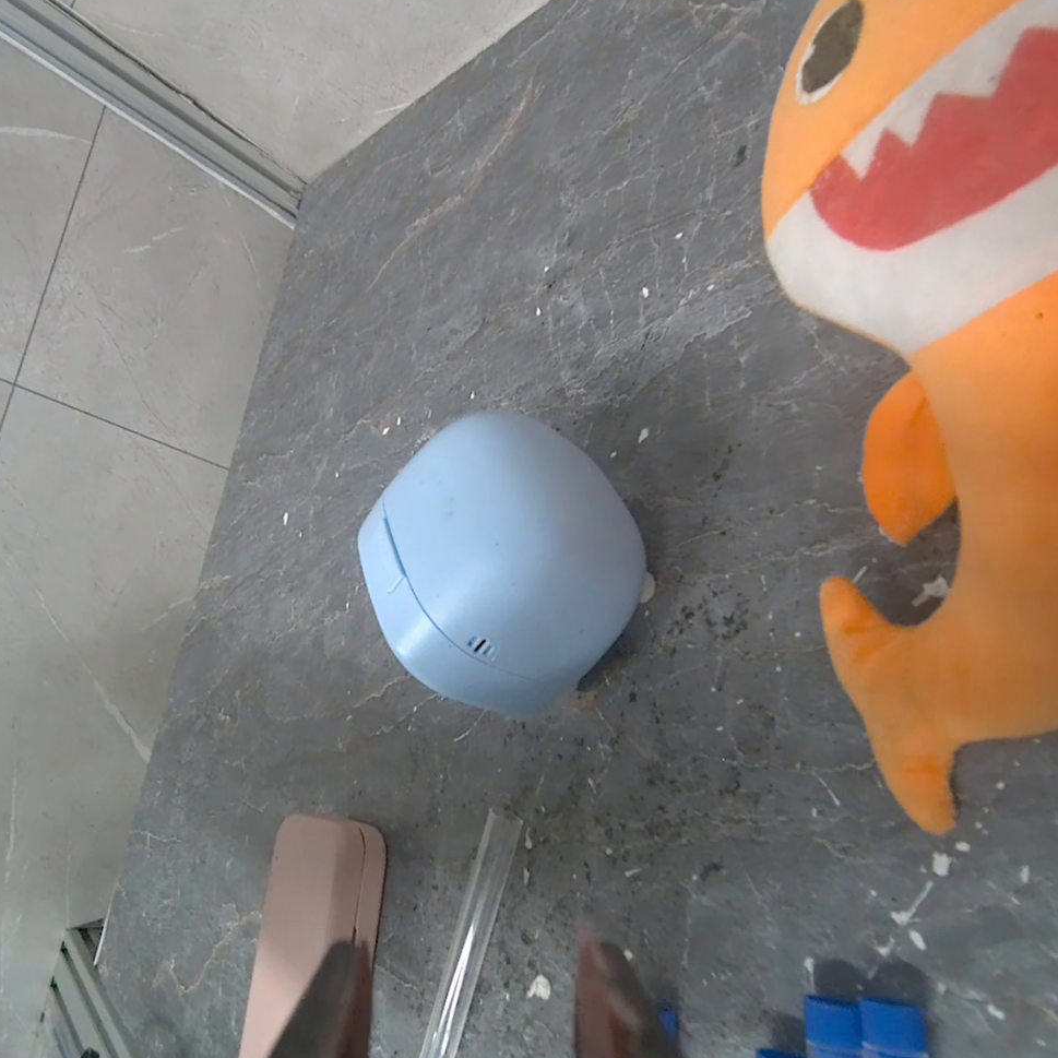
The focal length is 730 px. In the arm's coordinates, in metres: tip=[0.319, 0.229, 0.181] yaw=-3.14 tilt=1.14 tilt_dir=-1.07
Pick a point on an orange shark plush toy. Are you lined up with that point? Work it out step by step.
Orange shark plush toy: pixel (1045, 204)
Going straight down, the gripper lands at: (483, 971)
Gap right in the picture ≈ 0.081 m
Gap up in the picture ≈ 0.135 m
Picture right, in the arm's axes = (cos(yaw), sin(yaw)) = (cos(-3.14), sin(-3.14)) = (-1.000, -0.002)
Picture up, in the arm's axes = (-sin(yaw), cos(yaw)) = (0.002, -1.000)
Move = gap right * picture right + gap up * picture up = 0.081 * (-1.000, -0.002) + 0.135 * (0.002, -1.000) = (-0.081, -0.135) m
Goal = tip + move = (0.319, 0.229) + (-0.081, -0.135) = (0.238, 0.094) m
Length of the move = sqrt((-0.081)^2 + (-0.135)^2) = 0.157 m
Lined up (within 0.02 m)? 0.157 >= 0.02, so no
